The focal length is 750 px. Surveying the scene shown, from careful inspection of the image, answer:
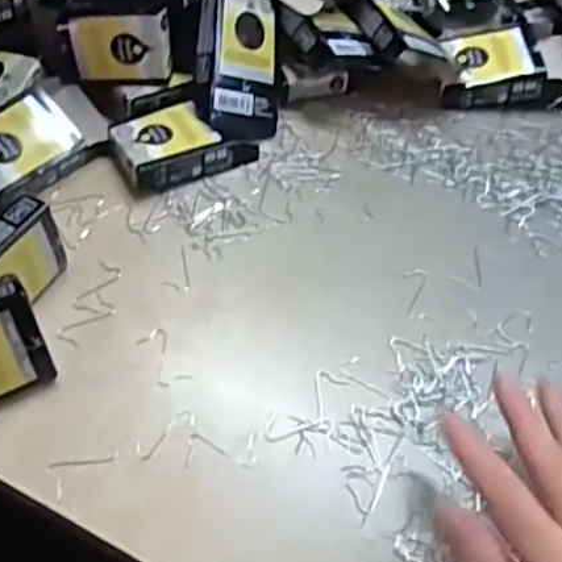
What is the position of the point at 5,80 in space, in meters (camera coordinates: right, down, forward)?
(-0.189, -0.137, 0.495)

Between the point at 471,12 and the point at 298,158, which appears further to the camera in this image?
the point at 471,12

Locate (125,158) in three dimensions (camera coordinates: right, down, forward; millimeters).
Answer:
(-101, -80, 478)

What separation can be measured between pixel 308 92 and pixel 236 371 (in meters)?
0.23

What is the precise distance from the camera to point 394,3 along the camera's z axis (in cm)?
59.1

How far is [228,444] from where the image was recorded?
389 mm

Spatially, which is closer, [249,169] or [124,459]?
[124,459]

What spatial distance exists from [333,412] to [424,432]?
47mm

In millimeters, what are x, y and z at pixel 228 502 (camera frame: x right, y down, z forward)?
(-26, 109, 376)

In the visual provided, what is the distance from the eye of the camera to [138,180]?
470mm

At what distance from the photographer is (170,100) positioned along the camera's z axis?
50.9 centimetres

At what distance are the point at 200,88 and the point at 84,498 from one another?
27.3cm

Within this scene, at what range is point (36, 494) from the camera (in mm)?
364

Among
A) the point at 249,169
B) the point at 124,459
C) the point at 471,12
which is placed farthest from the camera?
the point at 471,12

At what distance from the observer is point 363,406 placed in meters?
0.40

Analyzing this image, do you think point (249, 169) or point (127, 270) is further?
point (249, 169)

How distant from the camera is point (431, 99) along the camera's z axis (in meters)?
0.55

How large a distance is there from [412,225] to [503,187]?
2.81 inches

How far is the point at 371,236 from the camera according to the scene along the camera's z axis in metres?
0.47

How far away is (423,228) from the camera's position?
0.48 m

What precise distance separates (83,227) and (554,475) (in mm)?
300

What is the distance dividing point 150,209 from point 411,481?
0.23 metres

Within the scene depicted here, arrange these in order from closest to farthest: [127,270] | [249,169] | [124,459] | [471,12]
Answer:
[124,459] → [127,270] → [249,169] → [471,12]
